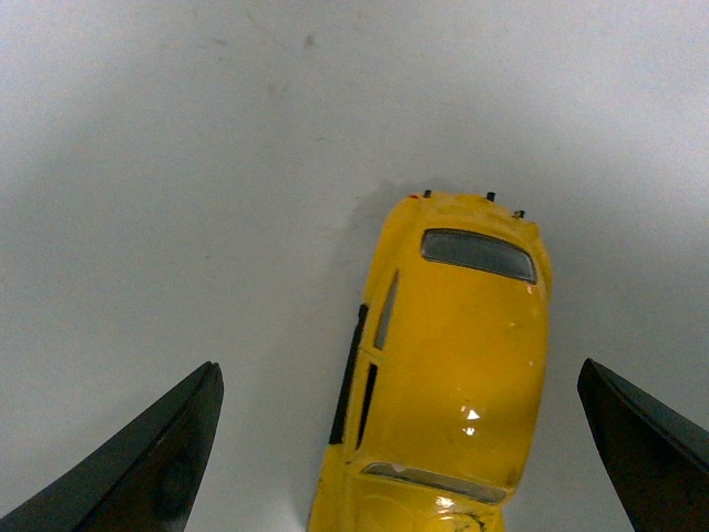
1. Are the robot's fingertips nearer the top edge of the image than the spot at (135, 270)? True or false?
False
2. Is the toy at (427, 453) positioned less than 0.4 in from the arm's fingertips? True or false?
False
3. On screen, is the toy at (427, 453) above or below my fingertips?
Below
